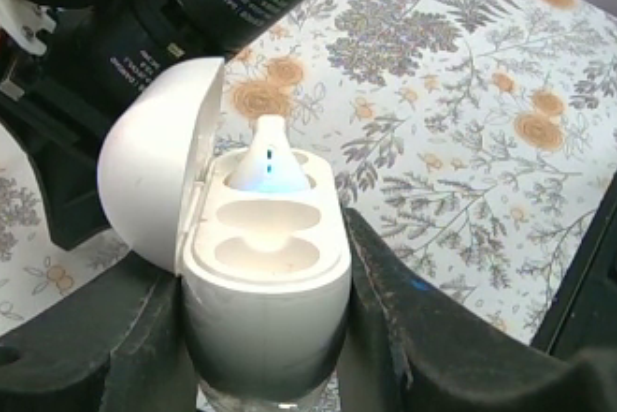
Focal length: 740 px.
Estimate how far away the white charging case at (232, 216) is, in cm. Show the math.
Actual size ~ 5.1 cm
Endpoints: (153, 82), (326, 376)
Size in the image = sqrt((326 - 153)**2 + (376 - 82)**2) = 341 px
Distance = focal length * actual size / size in the image = 740 * 5.1 / 341 = 11.1 cm
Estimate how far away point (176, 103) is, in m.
0.108
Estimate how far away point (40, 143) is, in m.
0.329
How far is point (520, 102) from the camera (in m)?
0.593
